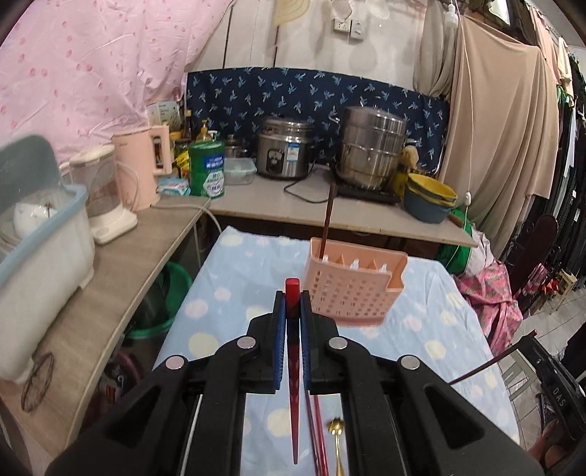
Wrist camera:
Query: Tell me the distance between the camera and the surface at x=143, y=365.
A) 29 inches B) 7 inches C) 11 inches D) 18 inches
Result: D
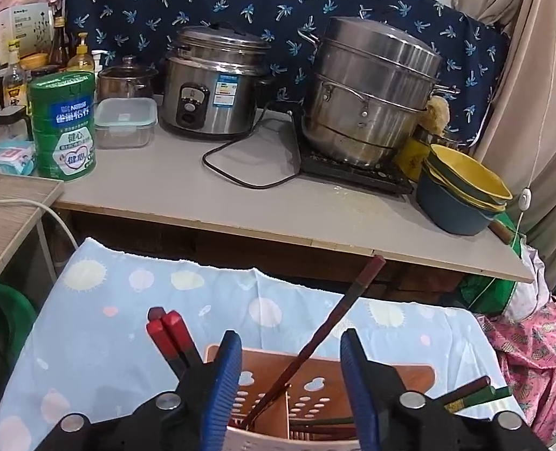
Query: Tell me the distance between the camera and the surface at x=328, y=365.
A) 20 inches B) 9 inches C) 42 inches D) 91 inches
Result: B
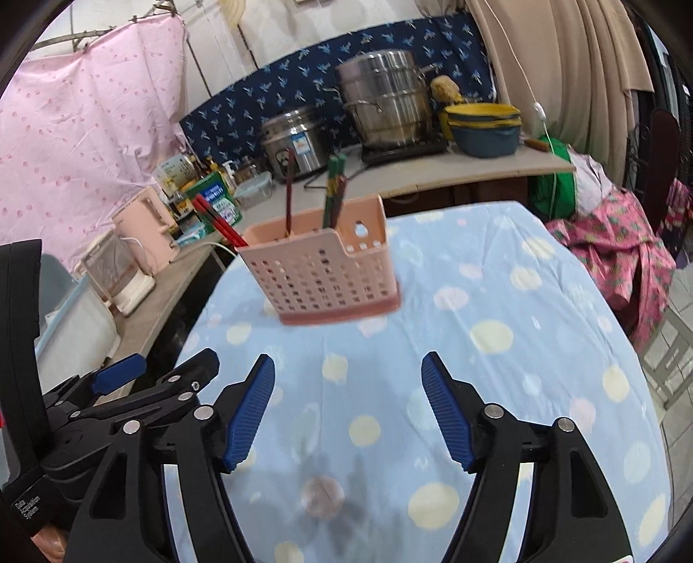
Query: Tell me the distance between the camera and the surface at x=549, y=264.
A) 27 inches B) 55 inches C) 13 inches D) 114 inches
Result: C
